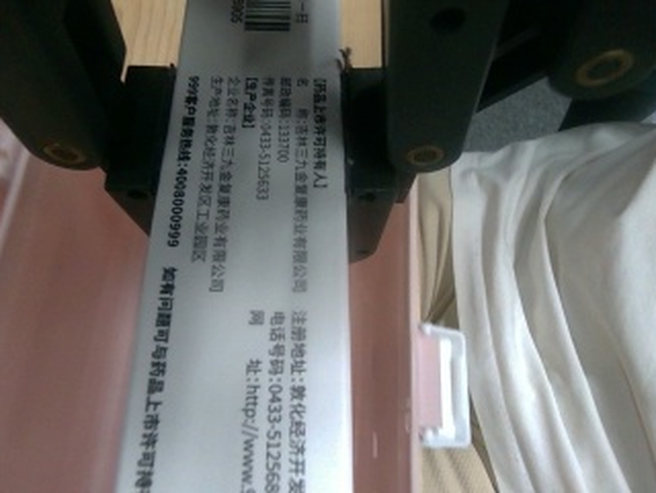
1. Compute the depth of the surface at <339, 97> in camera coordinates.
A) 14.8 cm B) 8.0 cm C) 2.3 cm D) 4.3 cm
B
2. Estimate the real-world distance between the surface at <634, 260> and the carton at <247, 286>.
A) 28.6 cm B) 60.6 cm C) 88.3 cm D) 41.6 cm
A
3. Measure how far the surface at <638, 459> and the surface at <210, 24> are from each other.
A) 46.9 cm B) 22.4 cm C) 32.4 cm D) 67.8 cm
C
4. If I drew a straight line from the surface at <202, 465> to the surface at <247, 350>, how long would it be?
1.5 cm.
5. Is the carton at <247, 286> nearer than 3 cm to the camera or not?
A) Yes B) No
B
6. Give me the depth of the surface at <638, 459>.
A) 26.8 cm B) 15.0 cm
A
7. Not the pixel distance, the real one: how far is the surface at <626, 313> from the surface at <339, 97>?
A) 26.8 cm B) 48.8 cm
A
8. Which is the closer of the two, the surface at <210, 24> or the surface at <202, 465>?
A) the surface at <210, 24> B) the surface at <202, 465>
B
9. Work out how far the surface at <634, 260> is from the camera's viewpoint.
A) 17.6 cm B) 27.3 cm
B
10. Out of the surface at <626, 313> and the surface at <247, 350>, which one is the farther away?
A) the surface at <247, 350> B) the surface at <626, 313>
B
